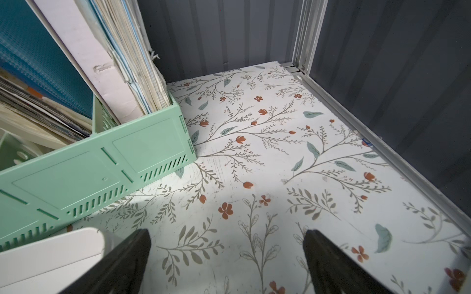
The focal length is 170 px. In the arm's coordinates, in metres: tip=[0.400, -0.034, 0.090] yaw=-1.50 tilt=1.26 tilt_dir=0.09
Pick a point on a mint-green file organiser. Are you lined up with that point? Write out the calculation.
Mint-green file organiser: pixel (102, 163)
Spot straight below the gripper: (236, 270)
Error right in the picture ≈ -0.136 m
Error up in the picture ≈ 0.078 m
Picture right, in the arm's axes = (cos(yaw), sin(yaw)) = (cos(-1.50), sin(-1.50)) = (0.071, -0.997)
Picture up, in the arm's axes = (-sin(yaw), cos(yaw)) = (0.997, 0.071)
Move = error right × picture right + error up × picture up = -0.136 × (0.071, -0.997) + 0.078 × (0.997, 0.071) = (0.068, 0.141) m
Goal = tip + move = (0.400, -0.034) + (0.068, 0.141) = (0.468, 0.107) m
Distance to move = √(0.068² + 0.141²) = 0.157 m
Lined up (within 0.02 m)? 0.157 ≥ 0.02, so no
